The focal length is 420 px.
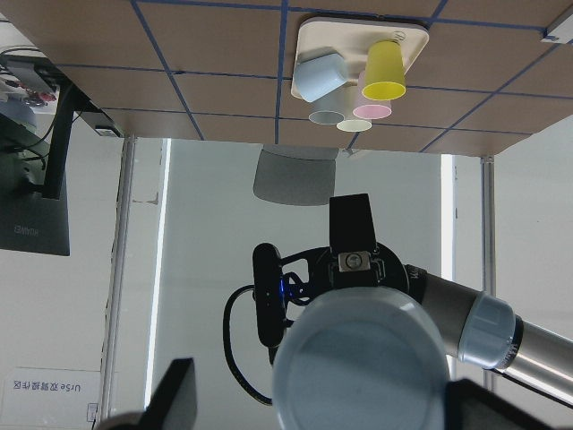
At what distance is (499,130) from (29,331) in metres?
2.50

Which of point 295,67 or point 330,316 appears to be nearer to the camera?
point 330,316

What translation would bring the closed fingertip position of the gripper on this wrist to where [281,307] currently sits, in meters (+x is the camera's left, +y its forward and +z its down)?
(0.018, 0.198, 0.022)

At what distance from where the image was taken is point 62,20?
71.2 centimetres

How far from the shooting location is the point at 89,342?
232.5 cm

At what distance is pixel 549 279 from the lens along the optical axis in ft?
8.13

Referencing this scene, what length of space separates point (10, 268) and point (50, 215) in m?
1.55

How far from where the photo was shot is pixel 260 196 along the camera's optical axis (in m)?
2.01

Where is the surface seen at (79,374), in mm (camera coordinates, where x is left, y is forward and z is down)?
(1158, 2299, 885)

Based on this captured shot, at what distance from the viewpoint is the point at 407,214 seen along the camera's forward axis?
2.45 metres

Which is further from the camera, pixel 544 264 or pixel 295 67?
pixel 544 264

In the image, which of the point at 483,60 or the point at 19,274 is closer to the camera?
the point at 483,60

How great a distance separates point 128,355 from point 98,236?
698 mm

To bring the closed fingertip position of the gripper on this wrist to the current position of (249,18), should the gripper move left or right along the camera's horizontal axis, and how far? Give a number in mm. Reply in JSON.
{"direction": "left", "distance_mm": 76}

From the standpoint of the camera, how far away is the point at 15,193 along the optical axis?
3.294 ft

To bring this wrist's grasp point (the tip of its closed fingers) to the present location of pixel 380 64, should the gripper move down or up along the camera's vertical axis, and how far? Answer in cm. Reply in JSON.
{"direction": "up", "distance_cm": 32.1}

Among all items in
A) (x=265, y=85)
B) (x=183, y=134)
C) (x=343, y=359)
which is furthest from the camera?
(x=183, y=134)

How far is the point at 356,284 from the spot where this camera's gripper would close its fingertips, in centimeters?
8.3

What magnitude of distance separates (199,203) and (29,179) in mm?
1394

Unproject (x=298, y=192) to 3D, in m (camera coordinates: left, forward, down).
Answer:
(-0.050, 2.055, -0.113)

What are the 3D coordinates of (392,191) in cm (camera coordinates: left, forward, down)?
(-61.5, 246.0, -14.1)

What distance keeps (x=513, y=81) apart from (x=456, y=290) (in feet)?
2.08

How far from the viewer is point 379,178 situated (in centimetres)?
246.8

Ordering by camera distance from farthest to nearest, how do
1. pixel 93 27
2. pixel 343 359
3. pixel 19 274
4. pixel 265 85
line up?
pixel 19 274 → pixel 265 85 → pixel 93 27 → pixel 343 359

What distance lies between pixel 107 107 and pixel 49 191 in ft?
0.86

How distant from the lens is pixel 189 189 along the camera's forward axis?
8.066 feet

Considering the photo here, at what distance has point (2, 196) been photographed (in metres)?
0.95
